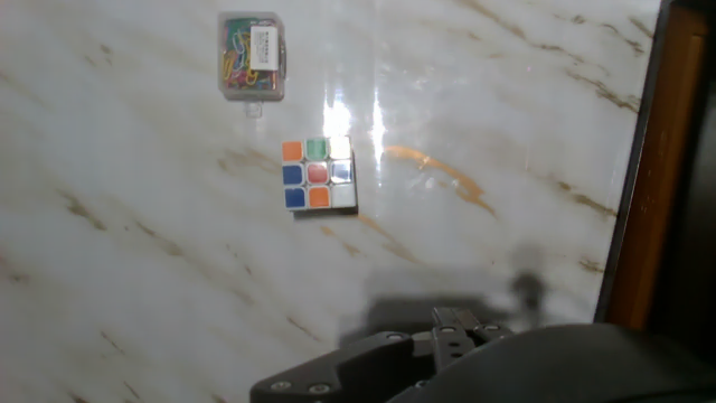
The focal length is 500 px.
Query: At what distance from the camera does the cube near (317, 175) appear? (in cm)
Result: 38.4 cm
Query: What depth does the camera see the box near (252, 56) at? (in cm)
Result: 41.7 cm
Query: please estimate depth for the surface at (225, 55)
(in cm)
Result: 42.1 cm
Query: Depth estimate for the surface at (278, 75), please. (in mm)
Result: 423 mm
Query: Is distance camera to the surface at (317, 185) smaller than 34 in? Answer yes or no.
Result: Yes
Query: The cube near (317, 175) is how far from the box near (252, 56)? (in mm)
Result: 119 mm
